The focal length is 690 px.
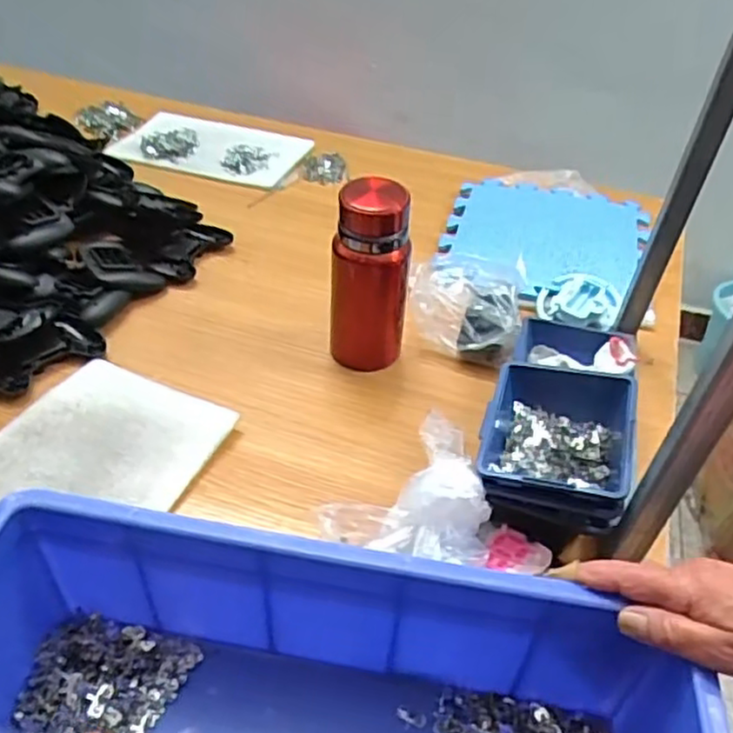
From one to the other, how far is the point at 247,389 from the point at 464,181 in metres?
0.57

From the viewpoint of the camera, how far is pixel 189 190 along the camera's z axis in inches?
42.66

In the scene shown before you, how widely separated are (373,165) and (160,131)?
37.9 centimetres

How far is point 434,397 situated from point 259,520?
251mm

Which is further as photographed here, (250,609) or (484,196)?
(484,196)

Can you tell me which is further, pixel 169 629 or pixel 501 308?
pixel 501 308

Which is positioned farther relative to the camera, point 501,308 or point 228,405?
point 501,308

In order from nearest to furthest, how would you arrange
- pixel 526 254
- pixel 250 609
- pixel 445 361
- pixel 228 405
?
pixel 250 609 → pixel 228 405 → pixel 445 361 → pixel 526 254

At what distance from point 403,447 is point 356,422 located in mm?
61

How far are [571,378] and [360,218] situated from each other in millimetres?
258

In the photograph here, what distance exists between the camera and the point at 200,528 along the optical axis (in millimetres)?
458

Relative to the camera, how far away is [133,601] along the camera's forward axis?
1.729ft

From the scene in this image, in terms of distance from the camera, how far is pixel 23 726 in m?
0.48

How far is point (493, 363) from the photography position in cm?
82.7

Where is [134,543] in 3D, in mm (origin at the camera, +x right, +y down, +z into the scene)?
(-159, 121, 469)

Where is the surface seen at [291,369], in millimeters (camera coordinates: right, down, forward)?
(-90, 4, 826)

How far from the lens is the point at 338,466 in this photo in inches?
27.95

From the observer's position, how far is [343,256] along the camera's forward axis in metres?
0.72

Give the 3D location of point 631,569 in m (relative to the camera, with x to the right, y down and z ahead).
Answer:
(0.165, 0.127, 0.429)

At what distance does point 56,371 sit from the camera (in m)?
0.78

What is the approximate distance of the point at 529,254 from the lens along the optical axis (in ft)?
3.19

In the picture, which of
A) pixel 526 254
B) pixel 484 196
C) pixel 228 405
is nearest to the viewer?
pixel 228 405

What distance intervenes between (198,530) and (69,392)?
1.233 feet
